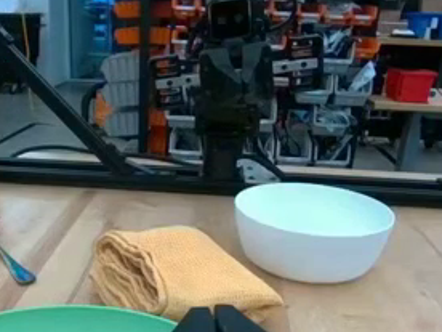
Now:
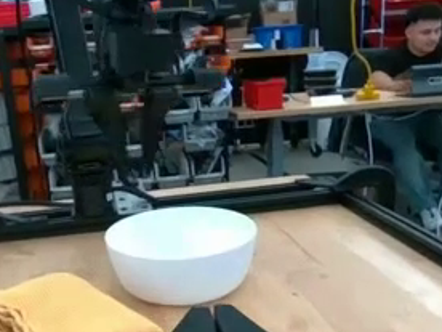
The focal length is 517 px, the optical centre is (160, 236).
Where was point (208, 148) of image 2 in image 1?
[337, 134]
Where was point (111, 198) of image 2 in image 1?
[240, 164]
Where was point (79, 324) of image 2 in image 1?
[203, 278]
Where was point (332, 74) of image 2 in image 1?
out of view
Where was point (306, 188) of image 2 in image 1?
out of view
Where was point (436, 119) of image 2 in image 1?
out of view
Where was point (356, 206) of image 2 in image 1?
out of view
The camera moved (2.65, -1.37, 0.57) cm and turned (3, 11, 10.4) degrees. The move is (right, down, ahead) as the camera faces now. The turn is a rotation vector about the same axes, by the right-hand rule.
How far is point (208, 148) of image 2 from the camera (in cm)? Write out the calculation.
Match in image 1: (337, 134)
Lens distortion: small
With the camera's turn undone = (337, 134) rotated by (-3, -11, -10.4) degrees = (214, 146)
Disparity in x = 214 - 208 = 6 px, too small to triangulate
Depth by eye ≈ 239.1 cm
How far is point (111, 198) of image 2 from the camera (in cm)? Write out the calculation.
Match in image 1: (240, 164)
Lens distortion: small
With the camera's turn undone = (240, 164) rotated by (-3, -11, -10.4) degrees = (129, 188)
Disparity in x = 129 - 111 = 18 px
Pixels from centre = 129 - 160 = -31 px
Depth = (focal length × move right - pixels from centre × move ahead) / disparity = (517 × 2.65 - (-31) × 0.57) / 18 = (1370.05 - (-17.67)) / 18 = 1387.72 / 18 = 77.1 cm
